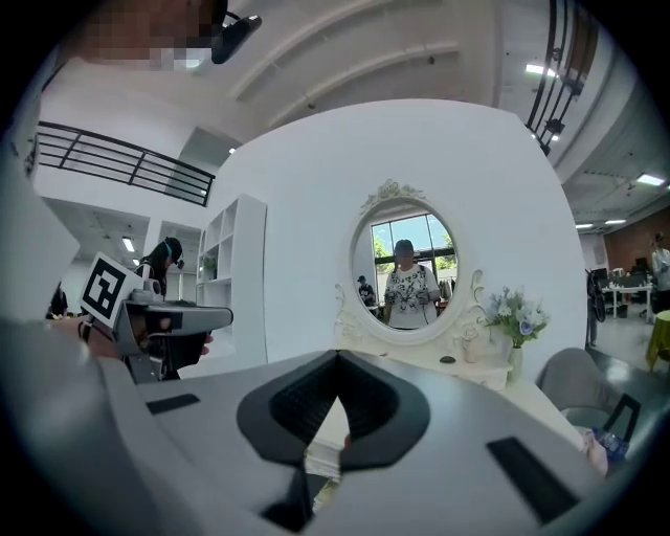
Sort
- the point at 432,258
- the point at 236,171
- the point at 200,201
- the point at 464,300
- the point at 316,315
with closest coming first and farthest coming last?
the point at 464,300
the point at 432,258
the point at 316,315
the point at 236,171
the point at 200,201

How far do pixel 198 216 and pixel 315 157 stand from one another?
9.629ft

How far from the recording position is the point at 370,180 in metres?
0.696

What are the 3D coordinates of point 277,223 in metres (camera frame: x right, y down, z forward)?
(-0.409, -0.327, 1.030)

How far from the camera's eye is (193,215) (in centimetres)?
231.0

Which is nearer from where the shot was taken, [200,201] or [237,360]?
[237,360]

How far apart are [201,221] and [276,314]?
2915 mm

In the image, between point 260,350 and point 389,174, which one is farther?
point 260,350

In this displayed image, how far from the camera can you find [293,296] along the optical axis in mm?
891

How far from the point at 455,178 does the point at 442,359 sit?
0.712 m

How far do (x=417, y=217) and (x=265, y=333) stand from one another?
1156 mm

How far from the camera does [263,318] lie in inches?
41.88

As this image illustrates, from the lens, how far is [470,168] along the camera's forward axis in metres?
0.476

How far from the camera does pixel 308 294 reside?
0.834 metres

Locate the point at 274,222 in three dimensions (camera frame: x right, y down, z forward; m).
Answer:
(-0.441, -0.343, 1.050)

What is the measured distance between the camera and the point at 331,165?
0.829 m

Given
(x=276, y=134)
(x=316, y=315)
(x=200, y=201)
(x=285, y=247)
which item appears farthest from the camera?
(x=200, y=201)

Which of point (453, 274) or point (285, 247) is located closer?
point (453, 274)

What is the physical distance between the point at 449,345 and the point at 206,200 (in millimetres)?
4194

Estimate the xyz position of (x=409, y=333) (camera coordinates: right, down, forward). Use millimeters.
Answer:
(283, 244, 563)

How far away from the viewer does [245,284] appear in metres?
1.005

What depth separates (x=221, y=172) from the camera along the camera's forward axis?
80.02 inches

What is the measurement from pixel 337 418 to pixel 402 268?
1.944ft
